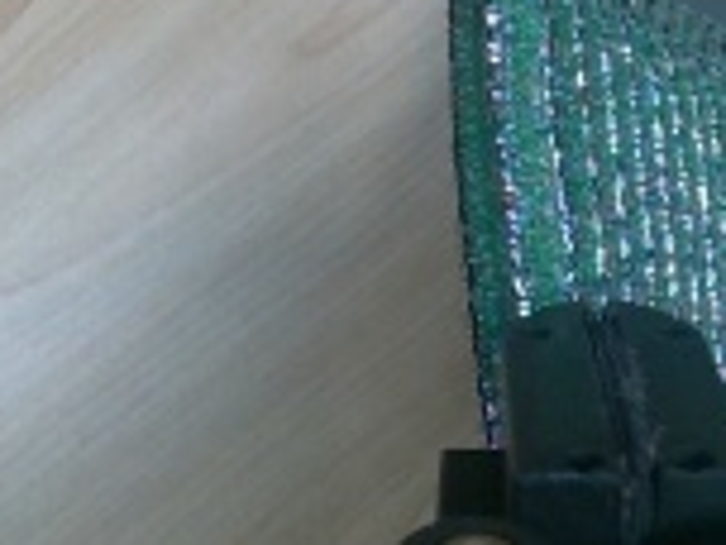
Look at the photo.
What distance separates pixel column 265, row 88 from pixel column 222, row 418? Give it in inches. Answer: About 3.1 in
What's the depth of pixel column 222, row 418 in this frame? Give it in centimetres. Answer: About 24.1 cm
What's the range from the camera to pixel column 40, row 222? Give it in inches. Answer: About 9.9 in
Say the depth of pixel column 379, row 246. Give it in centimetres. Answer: About 24.7 cm
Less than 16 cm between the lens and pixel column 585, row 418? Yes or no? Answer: Yes
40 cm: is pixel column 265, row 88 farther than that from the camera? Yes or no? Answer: No
